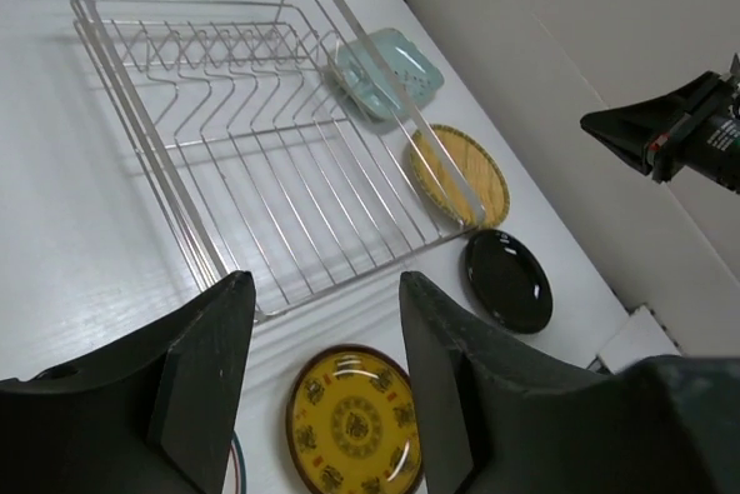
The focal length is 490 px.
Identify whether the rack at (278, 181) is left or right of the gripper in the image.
Easy: left.
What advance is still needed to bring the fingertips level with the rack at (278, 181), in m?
0.307m or so.
